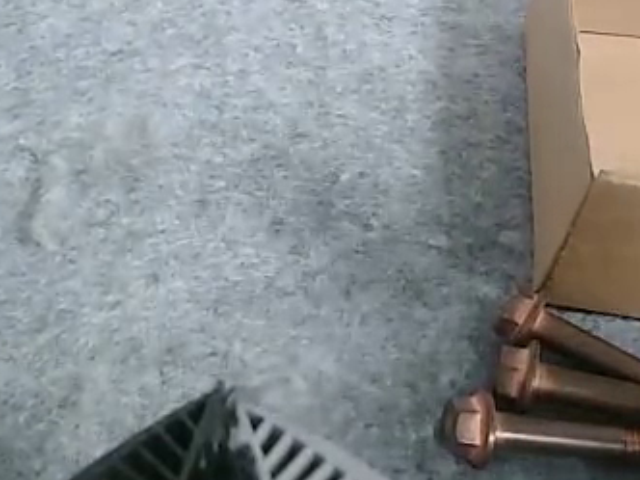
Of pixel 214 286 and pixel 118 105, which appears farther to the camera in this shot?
pixel 118 105

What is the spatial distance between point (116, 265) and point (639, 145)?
0.606 feet

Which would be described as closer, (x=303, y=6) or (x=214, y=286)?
(x=214, y=286)

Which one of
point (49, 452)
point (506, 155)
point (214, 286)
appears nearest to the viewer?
point (49, 452)

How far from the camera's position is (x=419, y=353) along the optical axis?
0.246 m

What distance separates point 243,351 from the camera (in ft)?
0.794

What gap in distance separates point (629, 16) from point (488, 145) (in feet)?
0.288

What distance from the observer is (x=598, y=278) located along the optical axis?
24.7 centimetres

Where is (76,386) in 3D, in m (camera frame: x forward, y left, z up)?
(0.230, 0.066, -0.039)

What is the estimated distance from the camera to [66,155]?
0.958 ft

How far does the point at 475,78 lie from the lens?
33.7 cm

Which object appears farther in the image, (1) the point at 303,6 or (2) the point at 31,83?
(1) the point at 303,6

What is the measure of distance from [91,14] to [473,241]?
181 mm

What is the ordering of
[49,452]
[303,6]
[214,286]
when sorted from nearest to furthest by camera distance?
[49,452]
[214,286]
[303,6]

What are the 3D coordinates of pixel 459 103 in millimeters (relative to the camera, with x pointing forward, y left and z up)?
(325, -51, 50)

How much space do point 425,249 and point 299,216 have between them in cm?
4.1

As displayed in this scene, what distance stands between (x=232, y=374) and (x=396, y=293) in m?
0.057

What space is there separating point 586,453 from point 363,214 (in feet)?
0.336

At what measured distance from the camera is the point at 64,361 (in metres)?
0.236

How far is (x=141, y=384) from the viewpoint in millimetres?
232

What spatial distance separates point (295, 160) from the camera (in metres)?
0.298

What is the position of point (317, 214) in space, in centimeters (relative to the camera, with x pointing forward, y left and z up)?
(28.1, 0.1, 0.8)

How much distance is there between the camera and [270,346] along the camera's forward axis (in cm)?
24.4
